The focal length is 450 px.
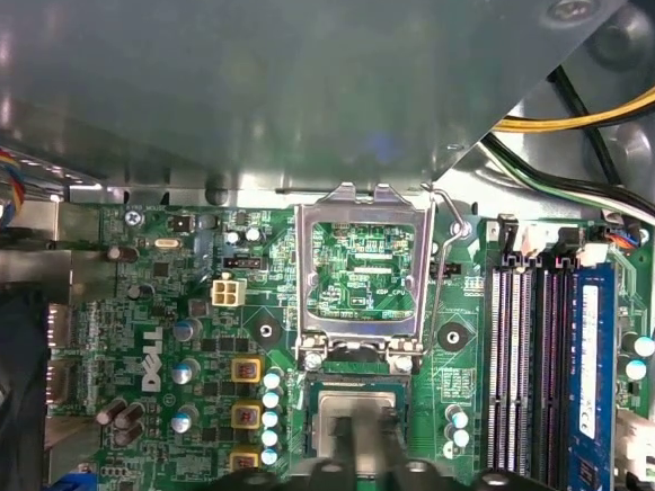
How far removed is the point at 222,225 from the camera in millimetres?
184

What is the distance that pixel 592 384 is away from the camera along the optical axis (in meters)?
0.15

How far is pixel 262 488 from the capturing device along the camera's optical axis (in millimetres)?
91

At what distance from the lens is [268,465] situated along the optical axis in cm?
17.3

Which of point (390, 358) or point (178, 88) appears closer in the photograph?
point (178, 88)

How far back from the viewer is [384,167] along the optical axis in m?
0.14

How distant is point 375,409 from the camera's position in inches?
6.58

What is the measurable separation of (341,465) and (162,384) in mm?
101

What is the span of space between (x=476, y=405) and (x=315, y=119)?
13.5 cm

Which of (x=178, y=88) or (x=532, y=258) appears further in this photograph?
(x=532, y=258)

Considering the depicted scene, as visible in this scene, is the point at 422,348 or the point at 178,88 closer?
the point at 178,88

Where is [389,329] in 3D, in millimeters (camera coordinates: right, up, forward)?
(25, -33, 176)

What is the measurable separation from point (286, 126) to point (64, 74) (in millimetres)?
44

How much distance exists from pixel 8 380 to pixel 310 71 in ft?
0.39

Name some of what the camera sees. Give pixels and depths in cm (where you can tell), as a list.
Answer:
- cpu [356,409]
- socket [306,393]: 17.5 cm
- motherboard [148,323]: 18.2 cm

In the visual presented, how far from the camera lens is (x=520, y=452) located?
17.2 centimetres

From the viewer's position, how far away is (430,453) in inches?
6.88

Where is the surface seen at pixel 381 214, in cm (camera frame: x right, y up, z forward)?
(1.9, 1.1, 15.5)
